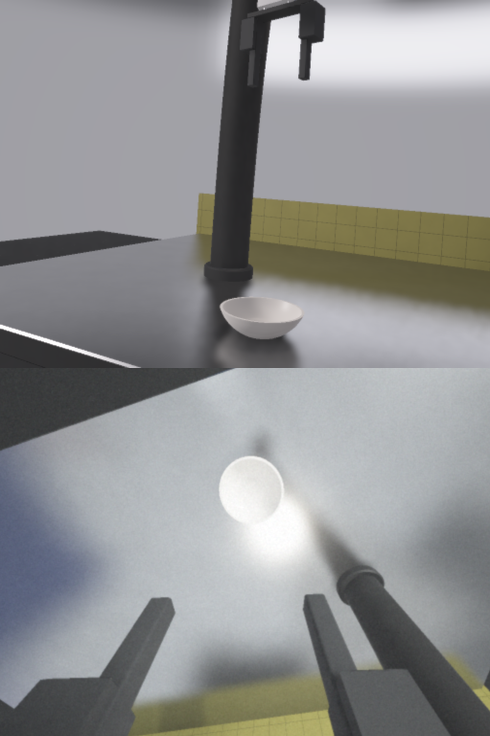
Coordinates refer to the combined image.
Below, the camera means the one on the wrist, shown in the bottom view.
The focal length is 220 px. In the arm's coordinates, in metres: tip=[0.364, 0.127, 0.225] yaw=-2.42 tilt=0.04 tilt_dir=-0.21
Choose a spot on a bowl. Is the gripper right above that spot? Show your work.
Bowl: pixel (252, 490)
Spot straight below the gripper: (255, 494)
Error right in the picture ≈ -0.004 m
Error up in the picture ≈ 0.008 m
Picture right, in the arm's axes = (cos(yaw), sin(yaw)) = (cos(-2.42), sin(-2.42)) = (-0.751, -0.661)
Picture up, in the arm's axes = (-sin(yaw), cos(yaw)) = (0.661, -0.751)
Move = error right × picture right + error up × picture up = -0.004 × (-0.751, -0.661) + 0.008 × (0.661, -0.751) = (0.008, -0.003) m
Target = tip + move = (0.364, 0.127) + (0.008, -0.003) = (0.372, 0.124) m
Length of the move = √(0.008² + (-0.003)²) = 0.009 m
Lined up (within 0.02 m)? 0.009 < 0.02, so yes
